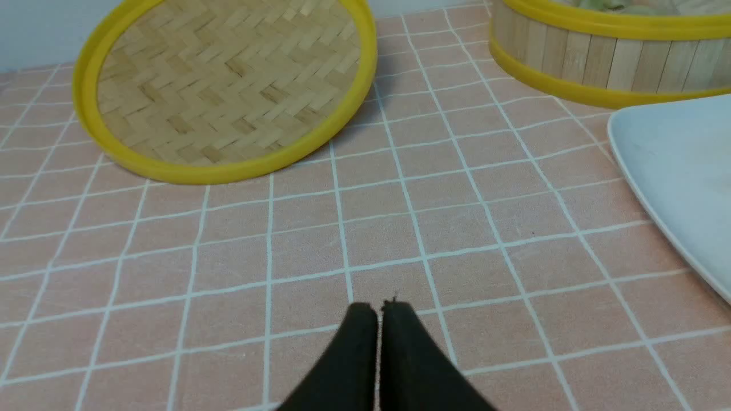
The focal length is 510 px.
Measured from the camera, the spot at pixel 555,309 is 278mm away.
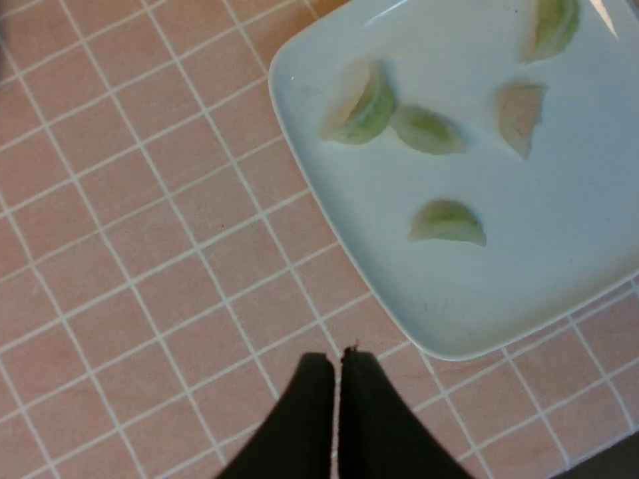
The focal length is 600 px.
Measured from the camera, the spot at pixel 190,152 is 395mm away.
